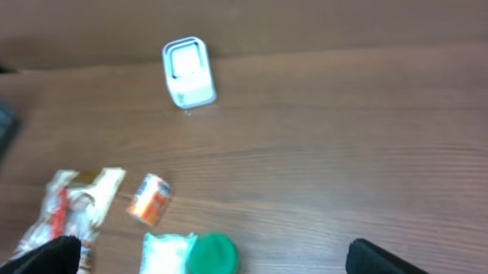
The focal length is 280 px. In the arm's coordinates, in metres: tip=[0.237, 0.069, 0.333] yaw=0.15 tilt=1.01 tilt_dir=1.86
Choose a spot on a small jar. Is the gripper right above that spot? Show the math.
Small jar: at (213, 258)
Going straight down, the gripper lands: below the image
Offset right in the image ~ -0.061 m
Offset up in the image ~ 0.050 m
Image right, in the arm's axes = (cos(yaw), sin(yaw)) = (cos(0.15), sin(0.15)) = (0.989, 0.149)
Image up, in the arm's axes = (-sin(yaw), cos(yaw)) = (-0.149, 0.989)
Move = offset right * image right + offset up * image up = -0.061 * (0.989, 0.149) + 0.050 * (-0.149, 0.989) = (-0.068, 0.040) m
New position = tip + move = (0.237, 0.069) + (-0.068, 0.040) = (0.169, 0.109) m
Length of the move = sqrt((-0.068)**2 + 0.040**2) = 0.079 m
Lined up (within 0.02 m)? 0.079 >= 0.02, so no
